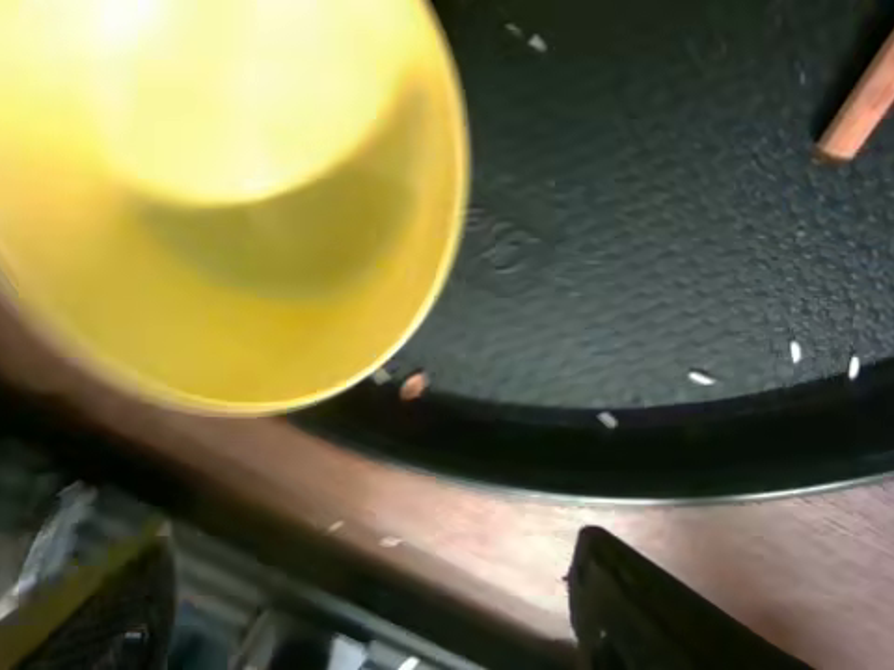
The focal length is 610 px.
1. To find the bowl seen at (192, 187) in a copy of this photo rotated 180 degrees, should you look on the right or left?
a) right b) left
a
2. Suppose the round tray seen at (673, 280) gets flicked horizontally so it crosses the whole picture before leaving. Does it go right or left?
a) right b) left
b
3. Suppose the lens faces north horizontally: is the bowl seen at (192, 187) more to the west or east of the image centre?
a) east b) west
b
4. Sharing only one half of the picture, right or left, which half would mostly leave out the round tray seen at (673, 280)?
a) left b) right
a
